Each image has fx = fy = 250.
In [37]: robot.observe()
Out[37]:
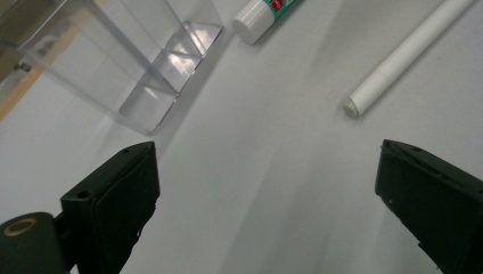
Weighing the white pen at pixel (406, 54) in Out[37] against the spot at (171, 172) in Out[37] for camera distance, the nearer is the white pen at pixel (406, 54) in Out[37].
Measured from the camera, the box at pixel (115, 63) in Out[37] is 16.0 centimetres away.
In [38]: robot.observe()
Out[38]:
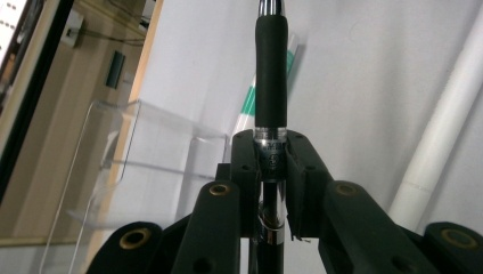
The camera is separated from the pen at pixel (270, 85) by 8.6 centimetres.
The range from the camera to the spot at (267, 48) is 8.4 centimetres.
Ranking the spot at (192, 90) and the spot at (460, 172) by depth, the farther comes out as the spot at (192, 90).
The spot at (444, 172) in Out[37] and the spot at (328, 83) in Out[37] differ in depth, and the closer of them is the spot at (444, 172) in Out[37].
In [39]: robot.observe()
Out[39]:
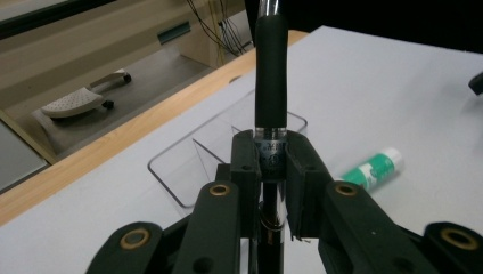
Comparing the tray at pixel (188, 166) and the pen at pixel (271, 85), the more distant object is the tray.
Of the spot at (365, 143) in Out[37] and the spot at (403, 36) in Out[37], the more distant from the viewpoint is the spot at (403, 36) in Out[37].
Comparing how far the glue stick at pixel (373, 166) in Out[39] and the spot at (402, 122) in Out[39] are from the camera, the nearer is the glue stick at pixel (373, 166) in Out[39].
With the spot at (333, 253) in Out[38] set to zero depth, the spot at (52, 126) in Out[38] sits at 111.8 centimetres.
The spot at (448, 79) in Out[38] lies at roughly 12.7 centimetres from the camera.
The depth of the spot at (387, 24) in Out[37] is 17.6 centimetres.
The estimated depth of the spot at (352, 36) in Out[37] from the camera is 18.2 centimetres.
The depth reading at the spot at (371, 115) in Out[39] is 33.6 centimetres.
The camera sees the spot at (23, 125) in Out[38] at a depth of 83.8 centimetres.
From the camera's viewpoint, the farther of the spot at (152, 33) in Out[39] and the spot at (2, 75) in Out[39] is the spot at (152, 33) in Out[39].
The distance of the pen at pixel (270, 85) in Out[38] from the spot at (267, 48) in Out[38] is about 1.2 centimetres.
